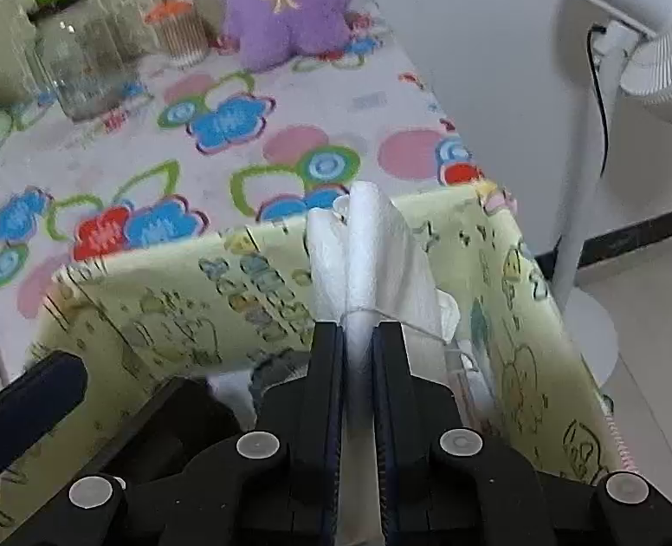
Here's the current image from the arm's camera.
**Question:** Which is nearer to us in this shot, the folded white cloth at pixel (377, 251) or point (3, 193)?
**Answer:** folded white cloth at pixel (377, 251)

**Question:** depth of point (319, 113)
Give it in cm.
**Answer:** 44.4

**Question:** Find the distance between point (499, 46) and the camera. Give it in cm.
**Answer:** 70.5

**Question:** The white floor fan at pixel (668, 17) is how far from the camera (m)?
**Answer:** 0.489

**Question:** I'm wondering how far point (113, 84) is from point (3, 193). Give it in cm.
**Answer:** 17.0

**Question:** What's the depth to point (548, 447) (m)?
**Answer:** 0.159

